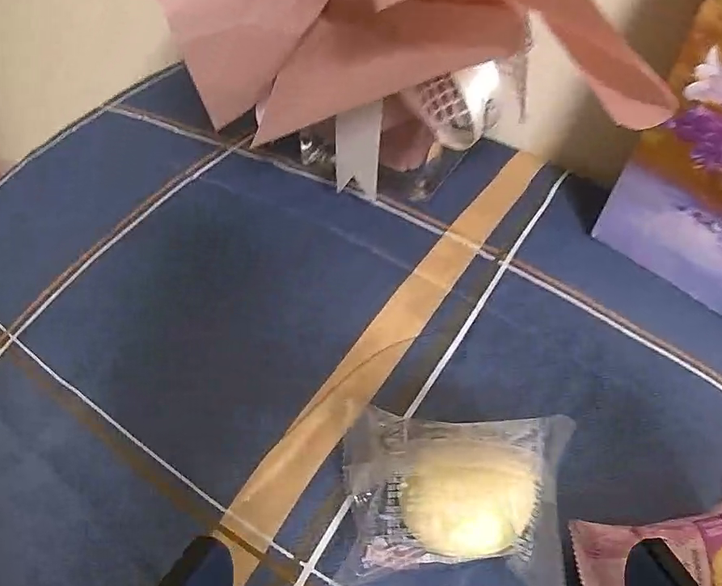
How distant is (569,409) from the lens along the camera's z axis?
249 millimetres

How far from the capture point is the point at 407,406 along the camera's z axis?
0.804 ft

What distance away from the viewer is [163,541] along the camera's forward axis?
0.192 metres

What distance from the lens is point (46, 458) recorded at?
21.3 centimetres

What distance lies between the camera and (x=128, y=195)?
1.163 feet

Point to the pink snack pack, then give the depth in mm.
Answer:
(605, 555), 172 mm

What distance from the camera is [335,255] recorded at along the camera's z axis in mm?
315

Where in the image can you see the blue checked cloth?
[185,301]

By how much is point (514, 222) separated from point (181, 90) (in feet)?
1.209

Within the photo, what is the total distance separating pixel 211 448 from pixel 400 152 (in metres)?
0.236

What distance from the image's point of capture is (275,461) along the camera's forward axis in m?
0.222

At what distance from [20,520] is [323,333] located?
0.640 feet

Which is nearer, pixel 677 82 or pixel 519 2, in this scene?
pixel 519 2

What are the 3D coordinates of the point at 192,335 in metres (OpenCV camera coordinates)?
(-0.095, 0.020, 0.268)

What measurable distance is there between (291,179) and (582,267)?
221 millimetres

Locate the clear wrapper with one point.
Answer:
(464, 495)

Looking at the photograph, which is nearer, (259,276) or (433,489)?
(433,489)

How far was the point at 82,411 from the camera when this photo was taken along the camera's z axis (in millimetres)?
233

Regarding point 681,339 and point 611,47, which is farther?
point 681,339

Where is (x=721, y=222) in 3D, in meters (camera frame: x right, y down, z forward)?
(0.250, -0.065, 0.285)
